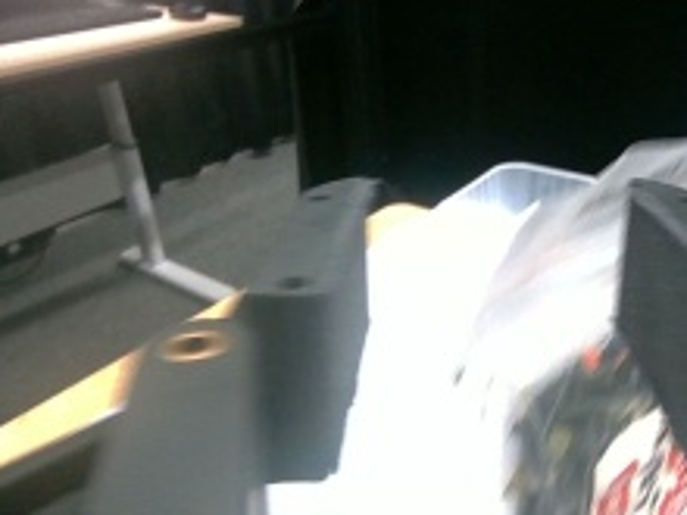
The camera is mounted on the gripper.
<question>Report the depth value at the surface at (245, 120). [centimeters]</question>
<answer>285.7 centimeters.</answer>
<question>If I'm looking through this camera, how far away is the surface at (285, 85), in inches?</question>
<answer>116.8 inches.</answer>
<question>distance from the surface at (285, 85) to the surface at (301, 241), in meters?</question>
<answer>2.974 meters.</answer>
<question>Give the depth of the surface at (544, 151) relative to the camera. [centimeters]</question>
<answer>117.4 centimeters.</answer>
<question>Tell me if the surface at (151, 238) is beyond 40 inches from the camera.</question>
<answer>Yes.</answer>
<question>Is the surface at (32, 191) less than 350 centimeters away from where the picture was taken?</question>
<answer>Yes.</answer>
